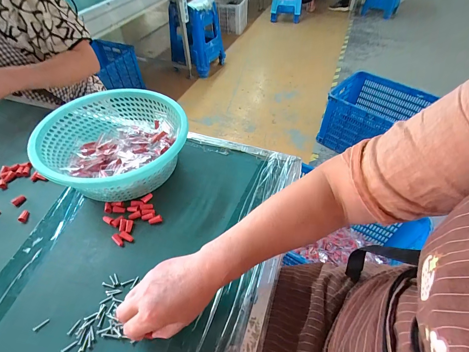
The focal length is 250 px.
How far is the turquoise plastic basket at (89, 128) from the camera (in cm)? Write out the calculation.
Endpoints: (27, 145), (184, 145)
True size: about 32.3 cm
Size in pixels = 184 - 27 = 157 px
Distance = focal length * true size / size in pixels = 250 * 32.3 / 157 = 51.4 cm
